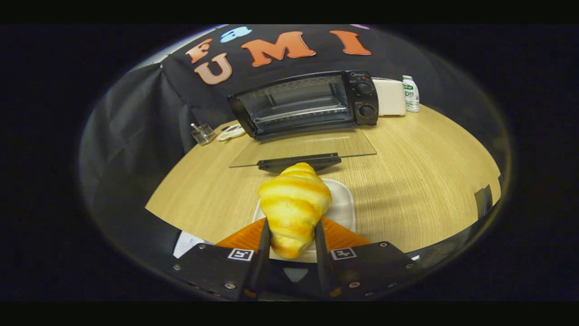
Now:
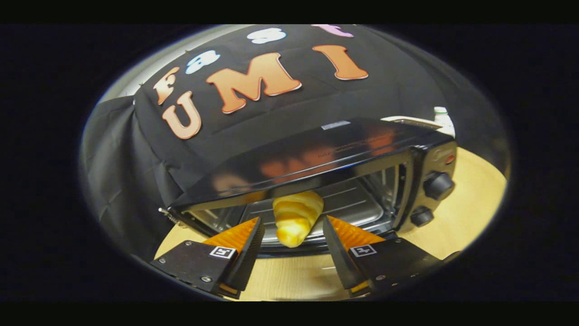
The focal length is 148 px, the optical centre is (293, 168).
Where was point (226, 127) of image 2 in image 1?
[252, 75]
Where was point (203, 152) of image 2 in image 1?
[227, 96]
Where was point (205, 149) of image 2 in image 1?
[229, 93]
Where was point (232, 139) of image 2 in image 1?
[255, 86]
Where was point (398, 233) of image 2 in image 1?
[354, 128]
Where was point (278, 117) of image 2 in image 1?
[295, 72]
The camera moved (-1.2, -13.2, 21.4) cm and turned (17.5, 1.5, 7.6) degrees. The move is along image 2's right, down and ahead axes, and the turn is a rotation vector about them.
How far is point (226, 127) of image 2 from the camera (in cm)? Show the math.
Match in image 1: (252, 75)
Lens distortion: too large to triangulate
Estimated depth ≈ 68.0 cm
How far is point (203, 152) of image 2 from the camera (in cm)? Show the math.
Match in image 1: (227, 96)
Lens distortion: too large to triangulate
Estimated depth ≈ 77.1 cm
